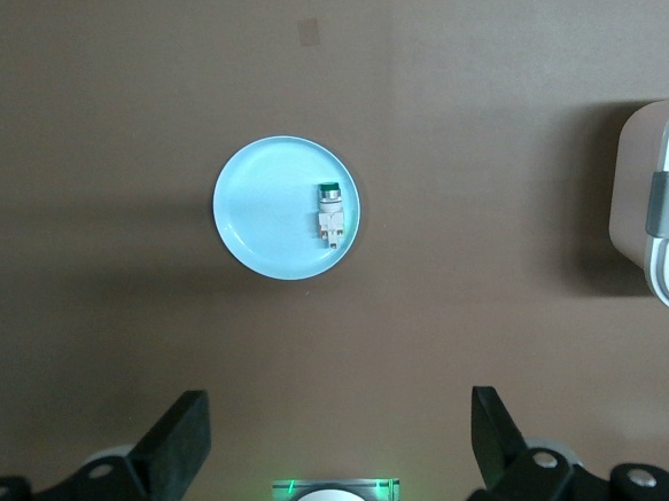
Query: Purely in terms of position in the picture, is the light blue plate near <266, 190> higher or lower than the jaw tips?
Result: Higher.
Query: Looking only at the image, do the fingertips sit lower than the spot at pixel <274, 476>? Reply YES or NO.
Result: NO.
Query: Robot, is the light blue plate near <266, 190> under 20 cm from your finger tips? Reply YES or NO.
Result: NO.
